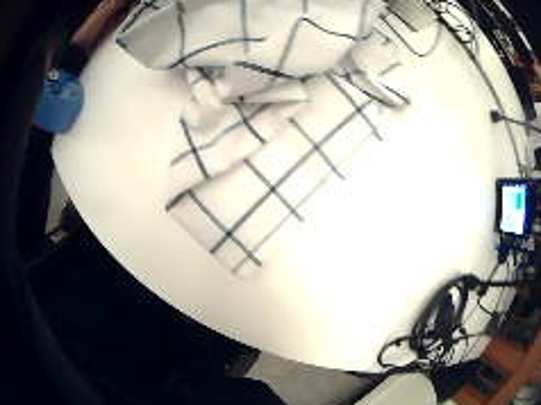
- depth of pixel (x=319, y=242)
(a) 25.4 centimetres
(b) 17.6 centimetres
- (b) 17.6 centimetres
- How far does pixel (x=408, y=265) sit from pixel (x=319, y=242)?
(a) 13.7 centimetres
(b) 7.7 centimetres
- (a) 13.7 centimetres
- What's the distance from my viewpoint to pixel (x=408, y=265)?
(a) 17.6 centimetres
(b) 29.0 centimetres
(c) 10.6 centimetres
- (a) 17.6 centimetres
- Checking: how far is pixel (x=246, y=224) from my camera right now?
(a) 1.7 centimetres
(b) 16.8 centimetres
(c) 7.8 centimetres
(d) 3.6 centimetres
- (b) 16.8 centimetres
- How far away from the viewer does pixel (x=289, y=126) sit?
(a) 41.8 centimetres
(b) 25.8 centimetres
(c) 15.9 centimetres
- (c) 15.9 centimetres
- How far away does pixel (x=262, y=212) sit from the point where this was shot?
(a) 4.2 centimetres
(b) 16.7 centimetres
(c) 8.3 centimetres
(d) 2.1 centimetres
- (b) 16.7 centimetres
